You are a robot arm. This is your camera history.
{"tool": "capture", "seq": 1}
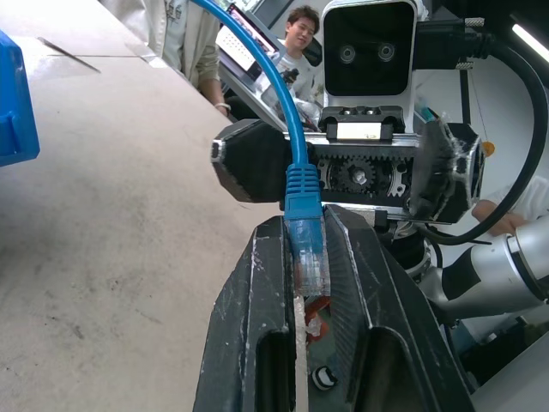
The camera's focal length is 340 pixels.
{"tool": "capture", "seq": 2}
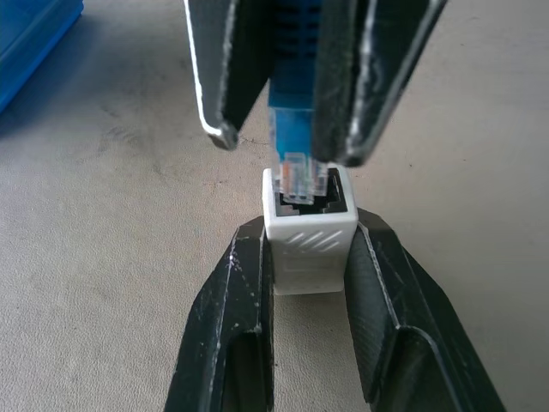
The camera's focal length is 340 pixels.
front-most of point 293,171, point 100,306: point 293,171
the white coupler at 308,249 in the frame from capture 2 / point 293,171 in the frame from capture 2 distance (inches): 1
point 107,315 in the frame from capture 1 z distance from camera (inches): 8
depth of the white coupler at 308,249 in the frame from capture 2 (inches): 3
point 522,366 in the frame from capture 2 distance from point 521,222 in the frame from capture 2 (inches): 2
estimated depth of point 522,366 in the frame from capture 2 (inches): 3
